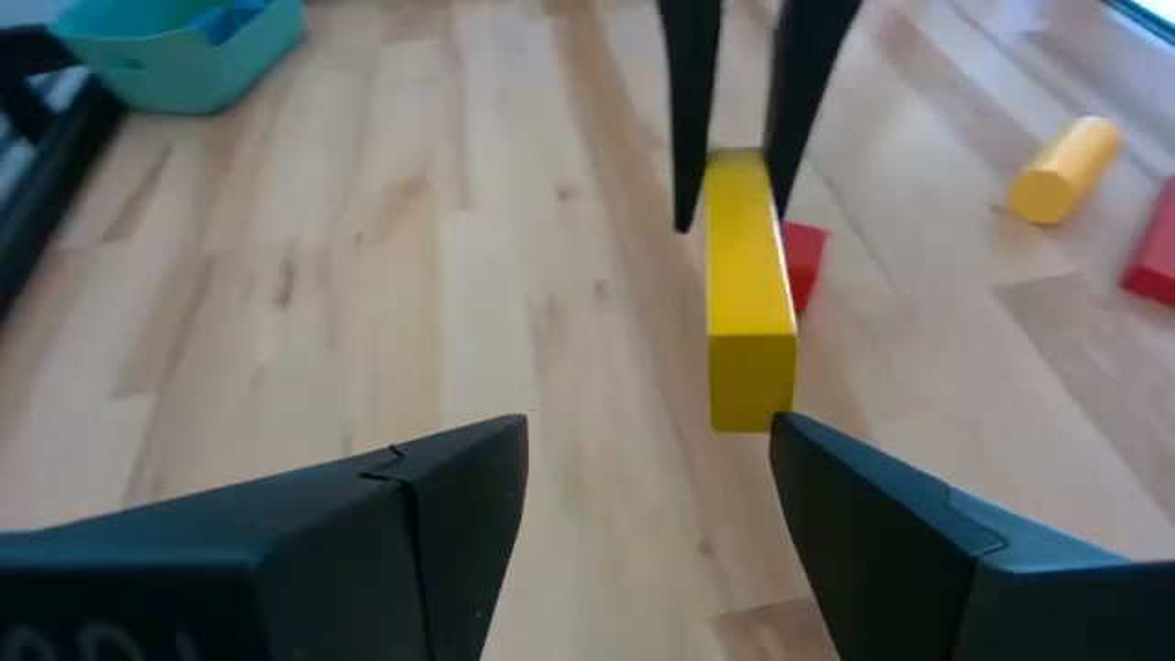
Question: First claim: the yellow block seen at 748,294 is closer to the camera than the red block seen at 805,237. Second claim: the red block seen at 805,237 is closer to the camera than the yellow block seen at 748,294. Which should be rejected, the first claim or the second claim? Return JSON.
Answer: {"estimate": "the second claim"}

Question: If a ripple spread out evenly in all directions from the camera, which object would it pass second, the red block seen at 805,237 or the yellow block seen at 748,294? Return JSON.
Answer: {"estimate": "the red block"}

